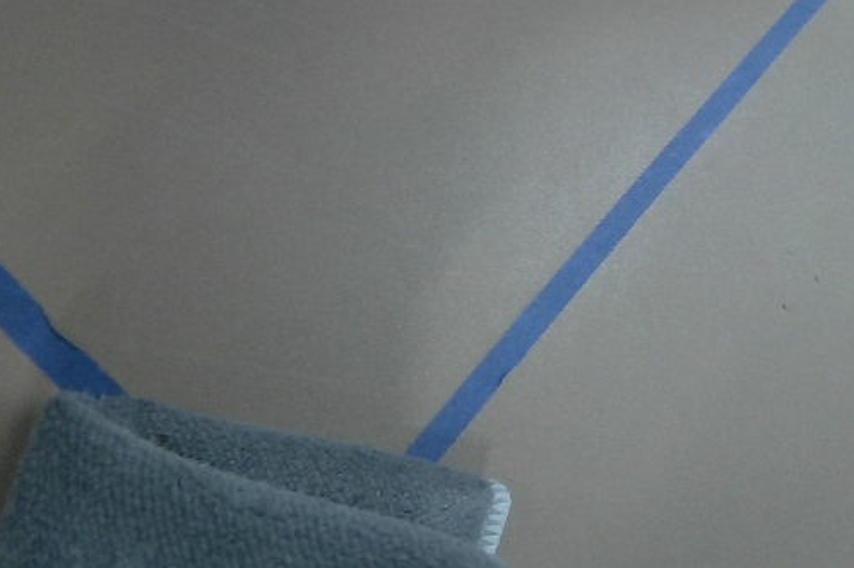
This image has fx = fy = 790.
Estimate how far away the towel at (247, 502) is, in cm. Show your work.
True span ≈ 12.5 cm
Edges: (9, 502), (507, 502)
Span in the image = 507 − 9 = 498 px
Distance = focal length × true span ÷ span in the image = 790 × 12.5 ÷ 498 = 19.8 cm
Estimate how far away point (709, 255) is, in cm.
29.3
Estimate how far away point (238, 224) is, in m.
0.223
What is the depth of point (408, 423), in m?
0.238
